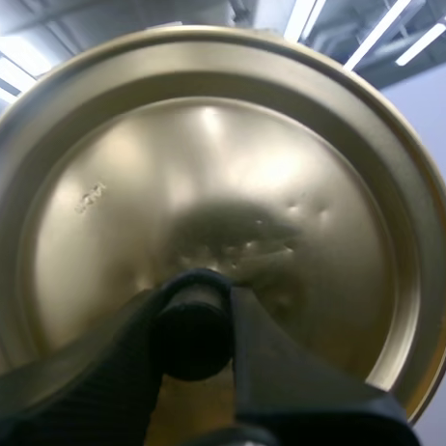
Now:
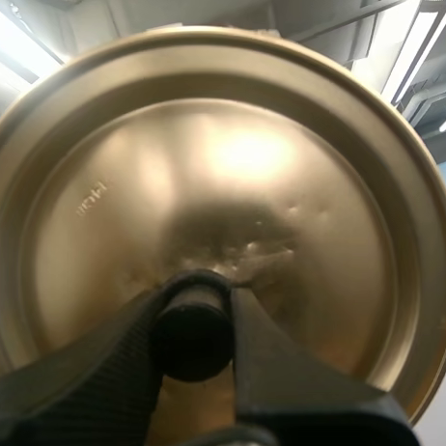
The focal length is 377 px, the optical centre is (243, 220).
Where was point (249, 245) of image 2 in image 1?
moved
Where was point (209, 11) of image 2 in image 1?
out of view
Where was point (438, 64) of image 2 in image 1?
[341, 1]
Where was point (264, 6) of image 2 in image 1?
out of view
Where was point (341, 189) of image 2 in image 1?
moved
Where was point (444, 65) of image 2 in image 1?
[346, 3]
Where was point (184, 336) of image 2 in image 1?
moved
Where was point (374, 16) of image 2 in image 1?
out of view
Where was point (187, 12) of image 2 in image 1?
out of view
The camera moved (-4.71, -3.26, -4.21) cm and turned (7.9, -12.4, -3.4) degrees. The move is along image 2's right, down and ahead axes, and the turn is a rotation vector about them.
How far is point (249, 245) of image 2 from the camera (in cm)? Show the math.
In image 1: it moved, so can't triangulate
Depth: about 13.5 cm
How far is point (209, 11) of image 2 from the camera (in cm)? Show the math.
In image 1: out of view, so can't triangulate
Depth: about 205.4 cm
